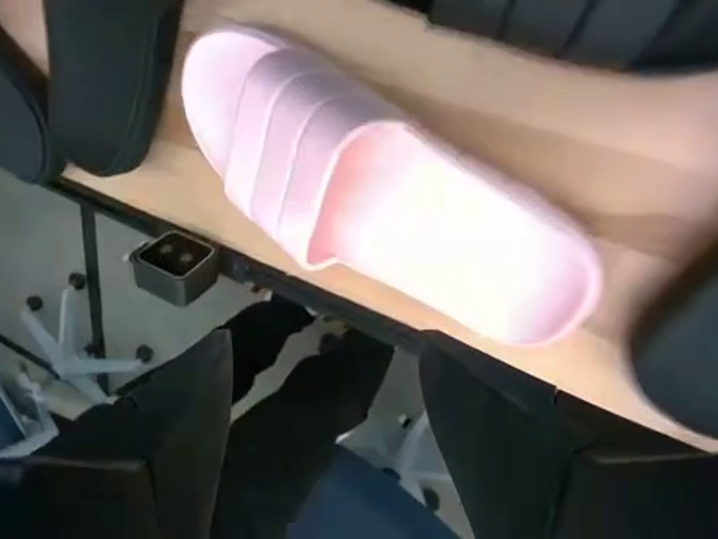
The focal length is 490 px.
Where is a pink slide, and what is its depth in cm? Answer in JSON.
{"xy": [371, 201], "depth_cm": 26.8}
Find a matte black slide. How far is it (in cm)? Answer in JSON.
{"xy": [111, 36], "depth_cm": 29.1}
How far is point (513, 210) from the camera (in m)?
0.24
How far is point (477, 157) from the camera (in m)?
0.25
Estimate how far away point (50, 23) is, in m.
0.31
